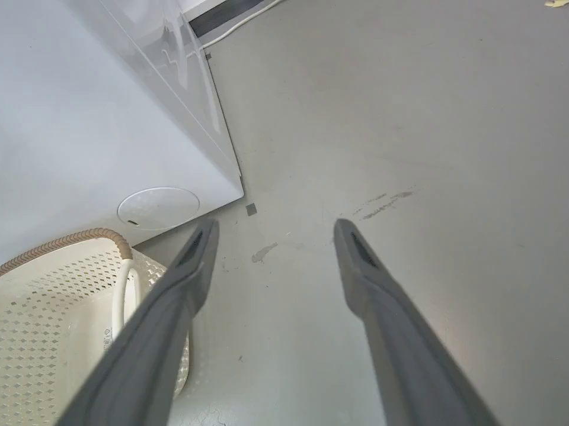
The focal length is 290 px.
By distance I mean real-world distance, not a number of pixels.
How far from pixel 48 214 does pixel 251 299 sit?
0.954ft

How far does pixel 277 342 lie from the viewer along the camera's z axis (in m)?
0.392

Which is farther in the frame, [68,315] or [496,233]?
[68,315]

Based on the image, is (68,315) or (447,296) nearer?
(447,296)

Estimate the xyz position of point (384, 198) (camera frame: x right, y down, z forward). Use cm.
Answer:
(14.5, -2.2, 43.6)

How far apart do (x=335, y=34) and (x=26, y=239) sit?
654 mm

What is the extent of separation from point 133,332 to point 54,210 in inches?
14.94

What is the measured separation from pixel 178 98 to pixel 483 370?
46.4cm

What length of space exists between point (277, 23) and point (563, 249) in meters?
0.677

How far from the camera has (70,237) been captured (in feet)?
1.203

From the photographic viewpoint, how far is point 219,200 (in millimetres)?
449

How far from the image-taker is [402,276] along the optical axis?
38.8cm

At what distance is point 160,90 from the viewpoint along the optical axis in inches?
11.26

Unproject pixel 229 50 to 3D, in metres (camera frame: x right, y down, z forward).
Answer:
(-0.135, -0.393, 0.686)

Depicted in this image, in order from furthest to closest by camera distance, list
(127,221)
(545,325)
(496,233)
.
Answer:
(127,221) → (496,233) → (545,325)

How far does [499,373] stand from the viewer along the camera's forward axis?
1.050 feet

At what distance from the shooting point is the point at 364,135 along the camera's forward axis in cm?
48.7

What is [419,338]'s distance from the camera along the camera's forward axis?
6.7cm

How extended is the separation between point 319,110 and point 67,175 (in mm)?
407

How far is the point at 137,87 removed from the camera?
0.822 feet

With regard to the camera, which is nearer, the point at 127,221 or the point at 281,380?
the point at 281,380

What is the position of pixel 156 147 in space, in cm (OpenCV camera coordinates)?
(-14.5, -7.4, 31.7)

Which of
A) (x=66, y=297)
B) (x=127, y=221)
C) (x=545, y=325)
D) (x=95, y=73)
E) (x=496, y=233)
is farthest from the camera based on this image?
(x=66, y=297)
